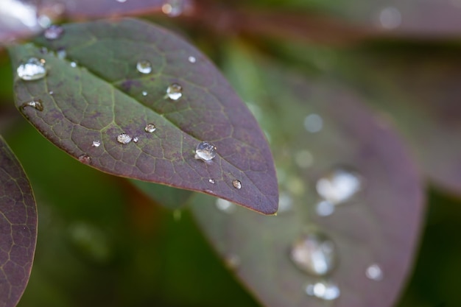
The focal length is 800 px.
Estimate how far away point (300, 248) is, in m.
0.075
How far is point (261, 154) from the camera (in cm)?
6.0
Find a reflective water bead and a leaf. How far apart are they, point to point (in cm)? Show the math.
Reflective water bead: at (314, 254), depth ~ 7.4 cm
Leaf: at (129, 112), depth ~ 6.1 cm
Offset across the image ~ 2.0 cm
Depth offset = 7.4 - 6.1 = 1.3 cm
Straight-line distance = sqrt(offset across the image**2 + depth offset**2) = sqrt(2.0**2 + 1.3**2) = 2.4 cm
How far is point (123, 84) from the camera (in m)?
0.064
